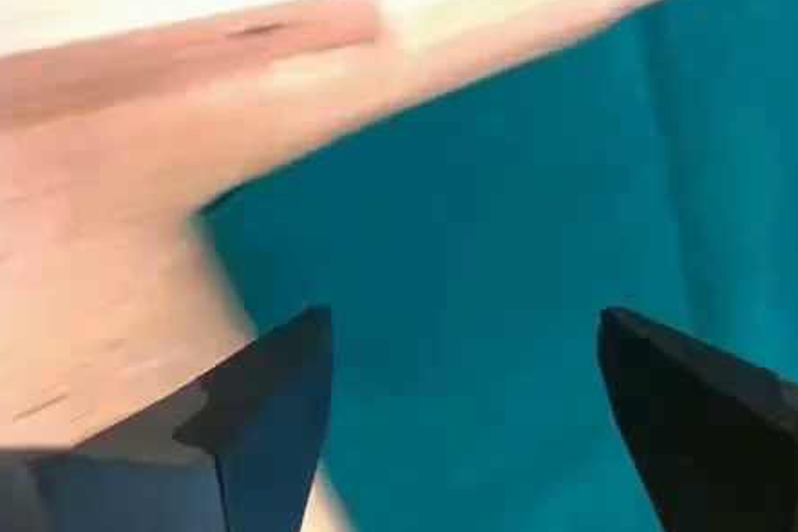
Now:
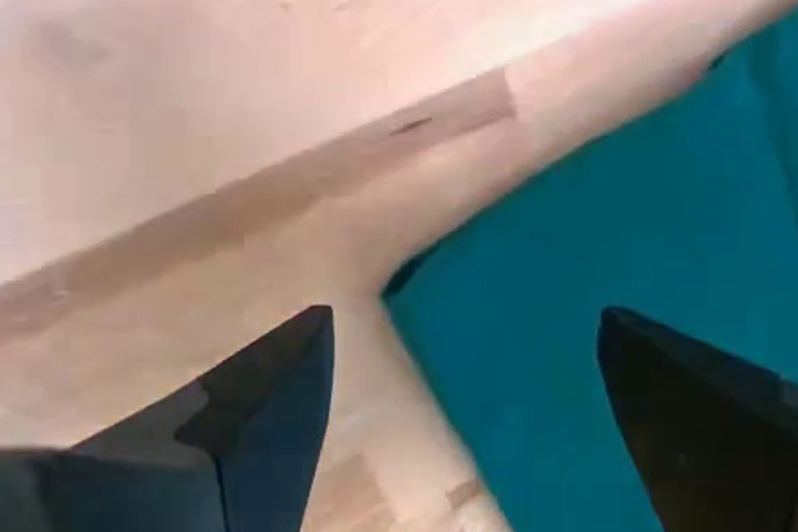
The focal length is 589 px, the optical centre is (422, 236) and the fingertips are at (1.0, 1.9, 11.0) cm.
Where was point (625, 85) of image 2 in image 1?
[511, 34]
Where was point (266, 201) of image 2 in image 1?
[69, 83]
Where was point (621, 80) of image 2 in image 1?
[508, 28]
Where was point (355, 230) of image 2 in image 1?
[175, 139]
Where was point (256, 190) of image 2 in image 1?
[60, 66]
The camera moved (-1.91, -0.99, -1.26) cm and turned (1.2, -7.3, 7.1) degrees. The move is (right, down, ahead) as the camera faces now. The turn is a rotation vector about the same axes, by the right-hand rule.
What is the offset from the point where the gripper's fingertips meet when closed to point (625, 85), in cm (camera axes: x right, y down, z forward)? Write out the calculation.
In image 1: (511, 34)
Lens distortion: small
With the camera's turn undone = (511, 34) rotated by (-1.2, 7.3, -7.1) degrees = (563, 29)
Disparity in x = 563 − 625 = -62 px
Pixels from centre = 563 − 422 = 141 px
Depth = (focal length × move right − pixels from centre × move ahead) / disparity = (589 × (-1.91) − 141 × (-1.26)) / (-62) = (-1124.99 − (-177.66)) / (-62) = -947.33 / (-62) = 15.3 cm
Right of the camera = (x − centre x) × depth / focal length = (625 − 422) × 15.3 / 589 = 5.3 cm
Down from the camera = (y − centre y) × depth / focal length = (85 − 236) × 15.3 / 589 = -3.9 cm
Offset = (right, down, depth) − fingertips = (5.3, -3.9, 15.3) − (1.0, 1.9, 11.0) = (4.3, -5.8, 4.3) cm
Would the fingertips close on that exact spot? no
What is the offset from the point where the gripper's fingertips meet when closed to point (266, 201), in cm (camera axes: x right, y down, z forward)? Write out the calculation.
In image 1: (69, 83)
Lens distortion: small
With the camera's turn undone = (69, 83) rotated by (-1.2, 7.3, -7.1) degrees = (151, 143)
Disparity in x = 151 − 266 = -115 px
Pixels from centre = 151 − 422 = -271 px
Depth = (focal length × move right − pixels from centre × move ahead) / disparity = (589 × (-1.91) − (-271) × (-1.26)) / (-115) = (-1124.99 − 341.46) / (-115) = -1466.45 / (-115) = 12.8 cm
Right of the camera = (x − centre x) × depth / focal length = (266 − 422) × 12.8 / 589 = -3.4 cm
Down from the camera = (y − centre y) × depth / focal length = (201 − 236) × 12.8 / 589 = -0.8 cm
Offset = (right, down, depth) − fingertips = (-3.4, -0.8, 12.8) − (1.0, 1.9, 11.0) = (-4.4, -2.7, 1.8) cm
Would the fingertips close on that exact spot? no
